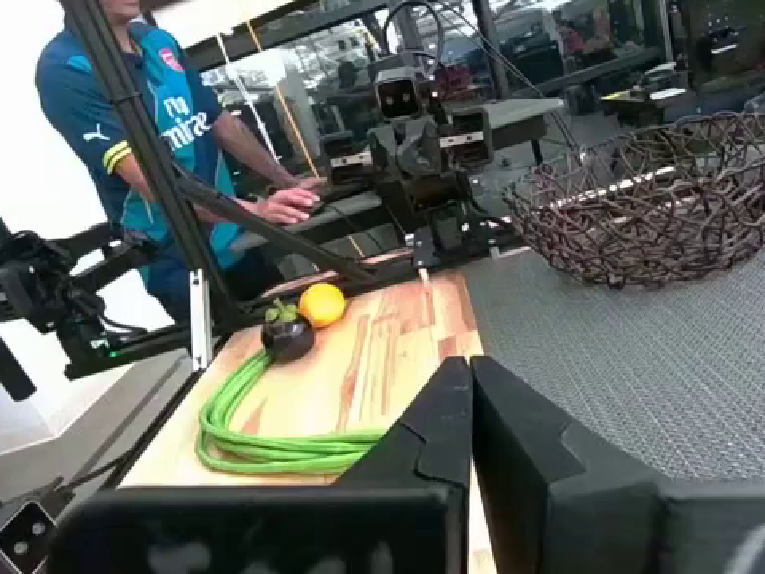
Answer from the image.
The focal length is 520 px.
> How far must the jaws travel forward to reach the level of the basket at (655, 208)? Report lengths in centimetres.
34.3 centimetres
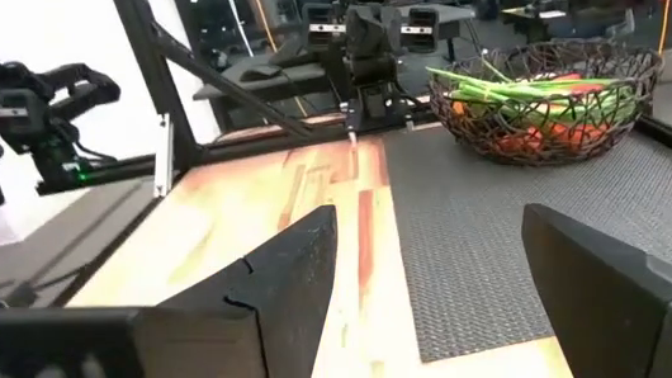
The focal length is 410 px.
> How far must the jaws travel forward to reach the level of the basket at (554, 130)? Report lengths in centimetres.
37.2 centimetres
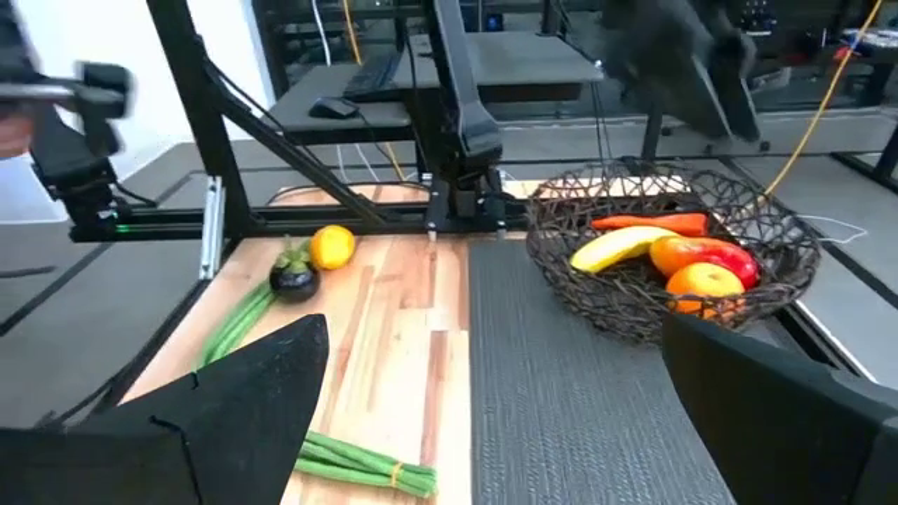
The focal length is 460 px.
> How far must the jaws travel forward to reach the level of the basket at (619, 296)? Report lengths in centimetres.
31.3 centimetres
